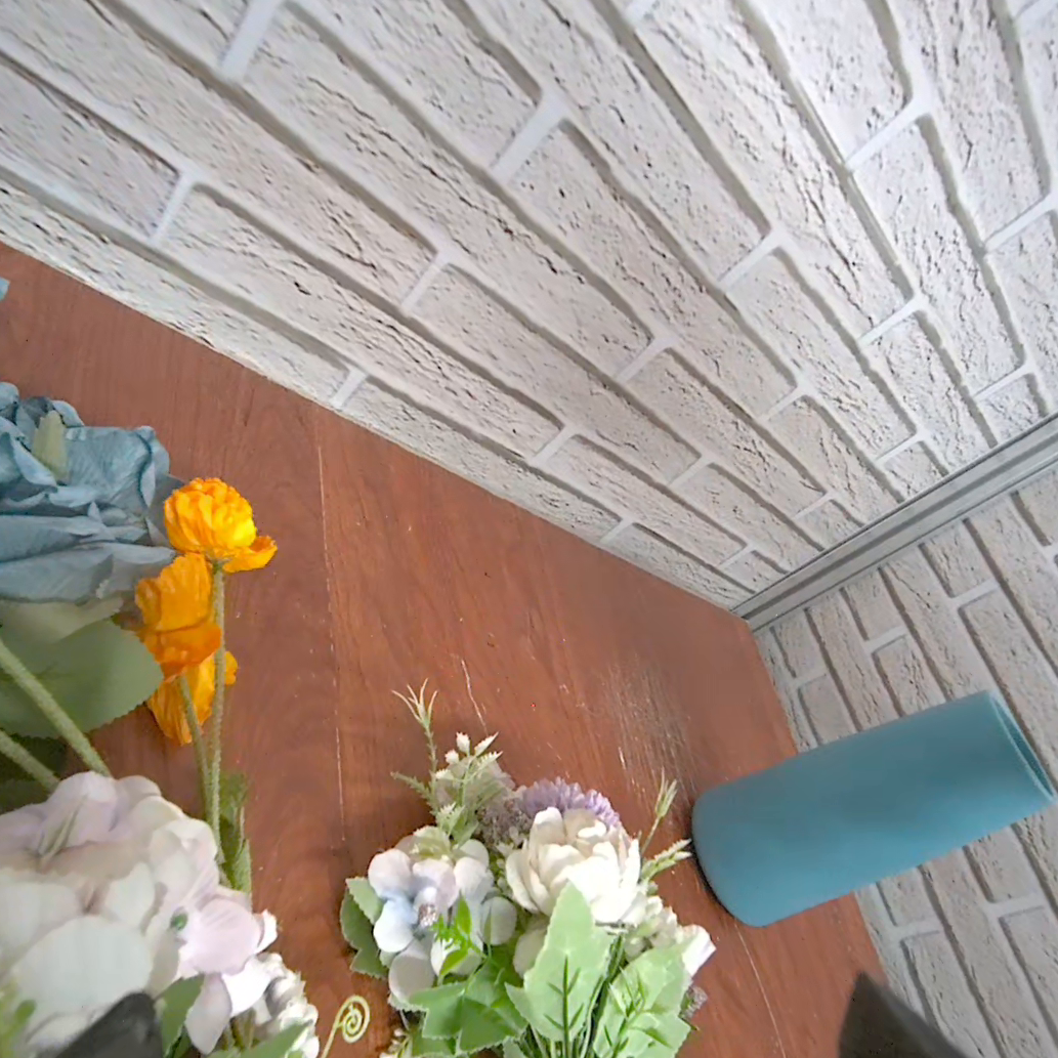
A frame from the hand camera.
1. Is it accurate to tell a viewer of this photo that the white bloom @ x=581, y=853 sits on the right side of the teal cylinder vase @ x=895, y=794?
no
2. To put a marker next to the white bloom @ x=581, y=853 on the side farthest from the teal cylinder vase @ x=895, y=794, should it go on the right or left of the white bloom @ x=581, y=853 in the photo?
left
